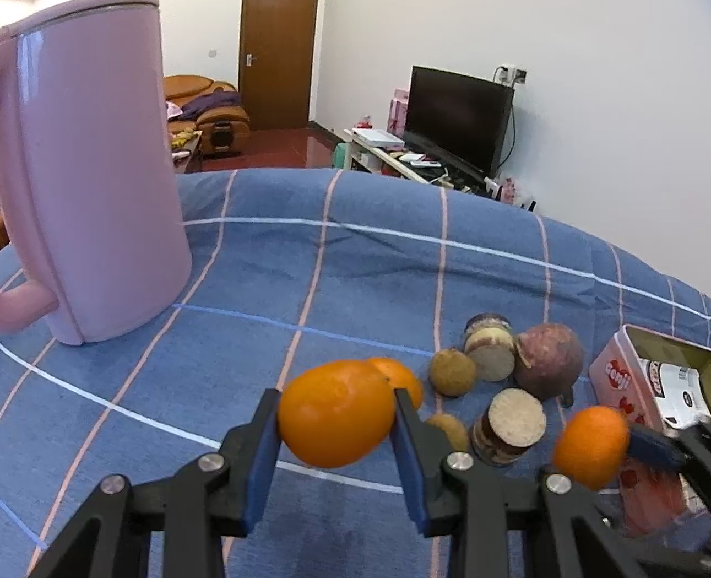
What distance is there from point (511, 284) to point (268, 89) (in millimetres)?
4193

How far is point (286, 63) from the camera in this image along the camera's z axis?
3.35m

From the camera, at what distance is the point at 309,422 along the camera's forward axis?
0.09 metres

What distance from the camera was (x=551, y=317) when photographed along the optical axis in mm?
233

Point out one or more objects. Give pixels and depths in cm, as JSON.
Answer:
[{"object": "orange", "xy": [337, 413], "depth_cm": 9.3}]

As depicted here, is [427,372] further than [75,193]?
Yes

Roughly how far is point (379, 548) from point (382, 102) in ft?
9.19

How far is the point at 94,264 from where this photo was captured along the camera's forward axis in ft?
0.51

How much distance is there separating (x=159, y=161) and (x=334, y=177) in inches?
5.49

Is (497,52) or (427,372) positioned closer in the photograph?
(427,372)

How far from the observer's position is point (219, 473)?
0.07 m

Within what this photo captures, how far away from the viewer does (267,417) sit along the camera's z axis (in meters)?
0.09

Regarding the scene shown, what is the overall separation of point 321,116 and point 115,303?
4.07 metres

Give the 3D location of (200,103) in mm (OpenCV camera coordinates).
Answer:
(-1460, -1829, 2661)

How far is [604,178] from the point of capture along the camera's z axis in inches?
38.54

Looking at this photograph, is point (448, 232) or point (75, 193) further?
point (448, 232)

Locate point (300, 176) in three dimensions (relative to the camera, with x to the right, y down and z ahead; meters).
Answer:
(-0.045, -0.094, 0.267)

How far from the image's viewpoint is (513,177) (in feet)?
4.64
